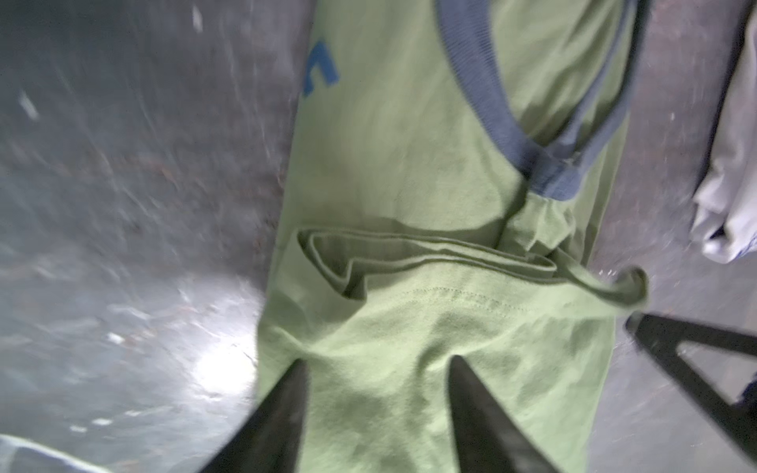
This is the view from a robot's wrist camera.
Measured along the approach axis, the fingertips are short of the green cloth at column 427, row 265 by 4.6 centimetres.
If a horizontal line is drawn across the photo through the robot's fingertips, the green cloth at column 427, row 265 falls above it.
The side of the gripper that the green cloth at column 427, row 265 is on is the right.
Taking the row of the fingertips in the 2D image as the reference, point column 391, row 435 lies below it.
